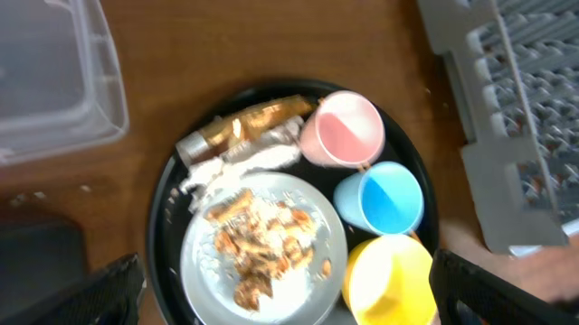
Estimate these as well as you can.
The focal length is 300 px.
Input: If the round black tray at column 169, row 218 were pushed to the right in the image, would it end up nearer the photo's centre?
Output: Yes.
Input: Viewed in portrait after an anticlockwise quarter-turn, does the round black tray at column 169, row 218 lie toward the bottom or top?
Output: Bottom.
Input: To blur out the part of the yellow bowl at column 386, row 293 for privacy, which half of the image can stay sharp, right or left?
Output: Left.
